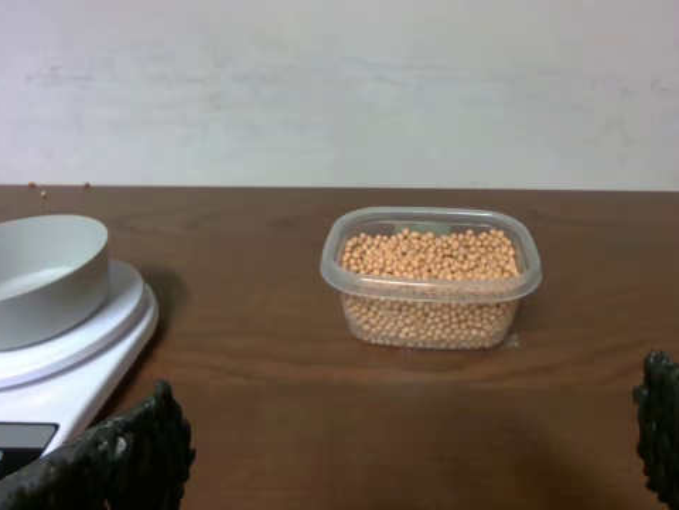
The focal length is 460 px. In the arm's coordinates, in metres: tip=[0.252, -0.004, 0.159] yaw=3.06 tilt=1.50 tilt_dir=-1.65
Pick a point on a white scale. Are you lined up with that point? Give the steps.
White scale: at (28, 391)
Going straight down, the gripper lands: below the picture
Error right in the picture ≈ -0.230 m
Error up in the picture ≈ 0.141 m
Picture right, in the arm's axes = (cos(yaw), sin(yaw)) = (cos(3.06), sin(3.06)) = (-0.997, 0.082)
Picture up, in the arm's axes = (-sin(yaw), cos(yaw)) = (-0.082, -0.997)
Move = error right · picture right + error up · picture up = -0.230 · (-0.997, 0.082) + 0.141 · (-0.082, -0.997) = (0.218, -0.159) m
Goal = tip + move = (0.252, -0.004) + (0.218, -0.159) = (0.470, -0.163) m
Distance to move = √(0.218² + (-0.159)²) = 0.270 m
Lined up (within 0.02 m)? 0.270 ≥ 0.02, so no
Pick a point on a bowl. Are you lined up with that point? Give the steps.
Bowl: at (28, 264)
Going straight down, the gripper lands: below the picture
Error right in the picture ≈ -0.291 m
Error up in the picture ≈ 0.241 m
Picture right, in the arm's axes = (cos(yaw), sin(yaw)) = (cos(3.06), sin(3.06)) = (-0.997, 0.082)
Picture up, in the arm's axes = (-sin(yaw), cos(yaw)) = (-0.082, -0.997)
Move = error right · picture right + error up · picture up = -0.291 · (-0.997, 0.082) + 0.241 · (-0.082, -0.997) = (0.270, -0.264) m
Goal = tip + move = (0.252, -0.004) + (0.270, -0.264) = (0.522, -0.268) m
Distance to move = √(0.270² + (-0.264)²) = 0.378 m
Lined up (within 0.02 m)? 0.378 ≥ 0.02, so no
